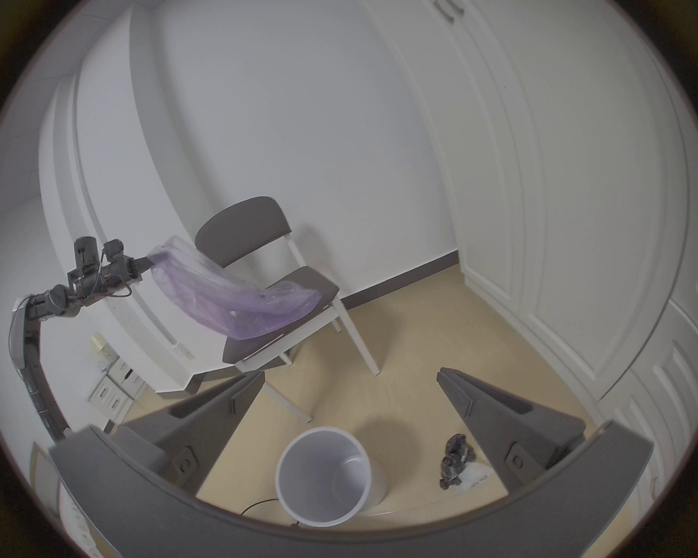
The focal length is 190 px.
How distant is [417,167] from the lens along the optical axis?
0.83 meters

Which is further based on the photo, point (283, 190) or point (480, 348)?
point (283, 190)

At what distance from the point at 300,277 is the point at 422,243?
70.4cm

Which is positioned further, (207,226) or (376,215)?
(376,215)

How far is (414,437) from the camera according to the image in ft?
1.48

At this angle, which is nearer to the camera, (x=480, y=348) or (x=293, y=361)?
(x=480, y=348)

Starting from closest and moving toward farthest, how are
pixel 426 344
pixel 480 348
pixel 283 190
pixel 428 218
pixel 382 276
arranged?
pixel 480 348 → pixel 426 344 → pixel 283 190 → pixel 428 218 → pixel 382 276

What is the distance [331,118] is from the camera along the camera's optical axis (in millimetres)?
706

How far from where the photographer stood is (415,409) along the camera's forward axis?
0.53m

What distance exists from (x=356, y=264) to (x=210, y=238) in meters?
0.72

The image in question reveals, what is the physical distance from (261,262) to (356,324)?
62.3 centimetres

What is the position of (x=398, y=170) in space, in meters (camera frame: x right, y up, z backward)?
(0.247, 0.537, -0.835)

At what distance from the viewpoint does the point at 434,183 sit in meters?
0.87

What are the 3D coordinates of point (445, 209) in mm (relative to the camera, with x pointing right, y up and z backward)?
(531, 383, -932)

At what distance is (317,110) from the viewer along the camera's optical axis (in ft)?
2.25

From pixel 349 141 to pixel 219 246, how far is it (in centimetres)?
73.8

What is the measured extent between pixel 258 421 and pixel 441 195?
56.84 inches

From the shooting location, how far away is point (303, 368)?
2.921ft

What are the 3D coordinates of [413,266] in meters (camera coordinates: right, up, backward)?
(0.379, 0.074, -1.071)

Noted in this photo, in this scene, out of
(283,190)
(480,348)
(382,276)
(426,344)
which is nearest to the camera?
(480,348)

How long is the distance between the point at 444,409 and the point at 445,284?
2.203 feet

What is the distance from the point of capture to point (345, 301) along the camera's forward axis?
1135 millimetres

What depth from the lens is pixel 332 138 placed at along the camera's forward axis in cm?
75.0
